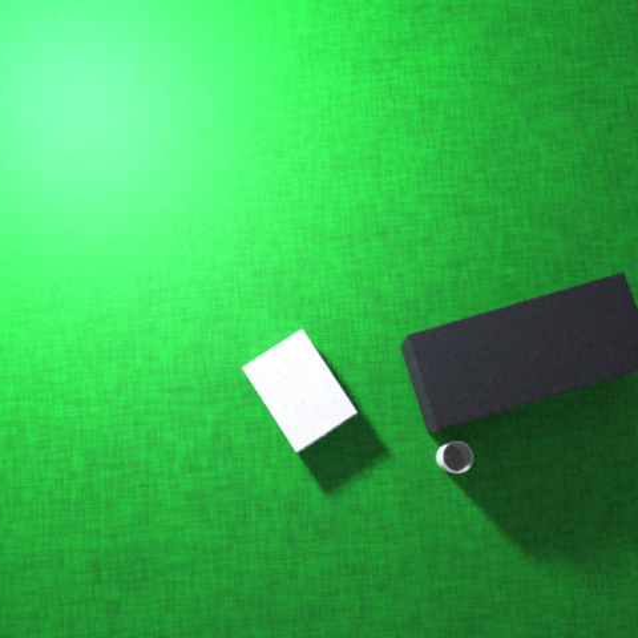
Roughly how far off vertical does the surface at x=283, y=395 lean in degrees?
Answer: 90
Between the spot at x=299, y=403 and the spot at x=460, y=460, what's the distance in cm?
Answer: 17.6
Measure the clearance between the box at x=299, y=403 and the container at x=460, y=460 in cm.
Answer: 9.1
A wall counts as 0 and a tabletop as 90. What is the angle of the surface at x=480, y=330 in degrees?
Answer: 90
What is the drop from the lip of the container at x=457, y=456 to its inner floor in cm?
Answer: 4.7
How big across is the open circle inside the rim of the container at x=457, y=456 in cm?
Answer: 2.8
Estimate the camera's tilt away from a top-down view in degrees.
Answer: 11
